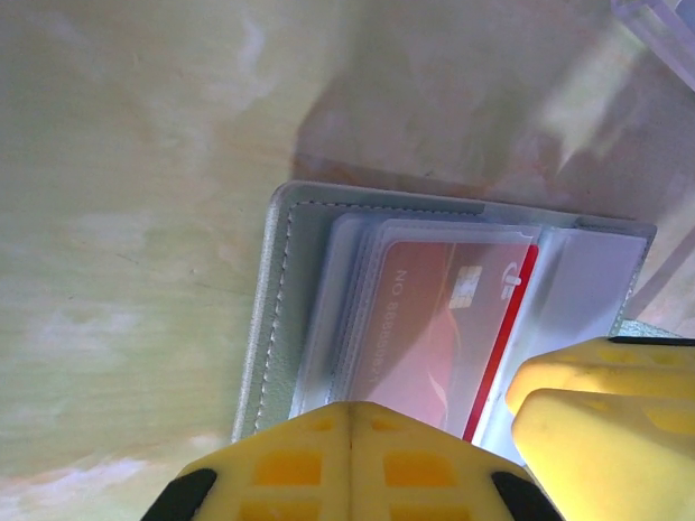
Camera-to-pixel (595, 52) range?
approx. 11.8 centimeters

Between the flat grey-blue bifold card holder at (268, 317) and pixel (565, 9), how much farther out is the latter?
approx. 2.3 centimeters

How far off is pixel (66, 182) from whoever took this picture?
approx. 6.4 centimeters

